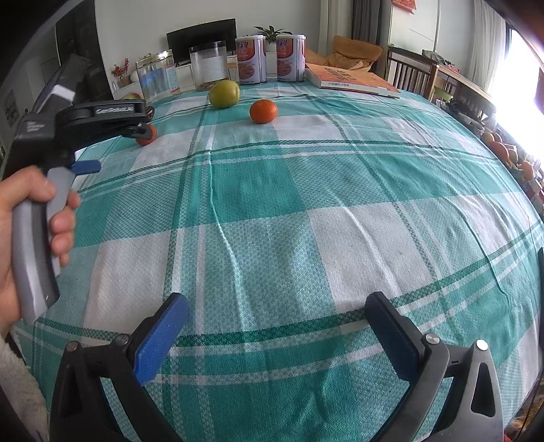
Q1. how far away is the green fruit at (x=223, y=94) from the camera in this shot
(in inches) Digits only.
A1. 10.2

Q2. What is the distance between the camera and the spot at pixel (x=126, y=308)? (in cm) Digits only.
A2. 10.5

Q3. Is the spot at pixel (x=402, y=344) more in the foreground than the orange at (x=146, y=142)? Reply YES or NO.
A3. YES

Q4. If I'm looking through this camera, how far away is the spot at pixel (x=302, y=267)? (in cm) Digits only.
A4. 12.3

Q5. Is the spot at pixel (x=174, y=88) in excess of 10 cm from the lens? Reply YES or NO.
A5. YES

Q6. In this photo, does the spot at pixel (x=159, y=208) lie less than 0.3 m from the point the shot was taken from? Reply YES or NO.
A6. YES

